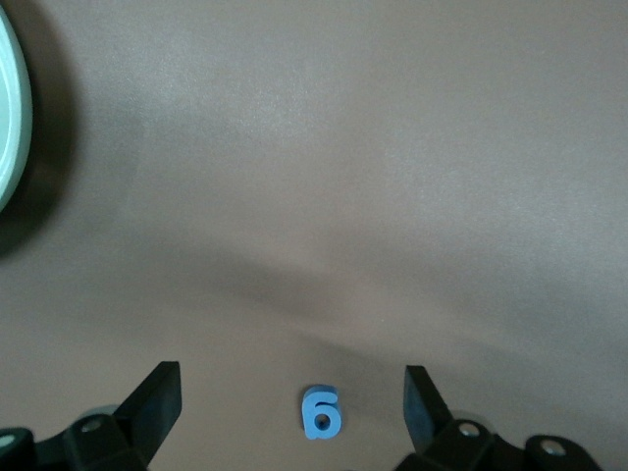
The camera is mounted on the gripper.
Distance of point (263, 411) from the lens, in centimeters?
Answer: 24.7 cm
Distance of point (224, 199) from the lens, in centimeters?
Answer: 22.5 cm
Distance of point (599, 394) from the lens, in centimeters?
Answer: 23.4 cm
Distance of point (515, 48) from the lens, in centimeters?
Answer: 20.3 cm
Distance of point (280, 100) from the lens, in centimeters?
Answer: 21.4 cm
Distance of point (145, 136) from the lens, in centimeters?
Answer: 22.1 cm
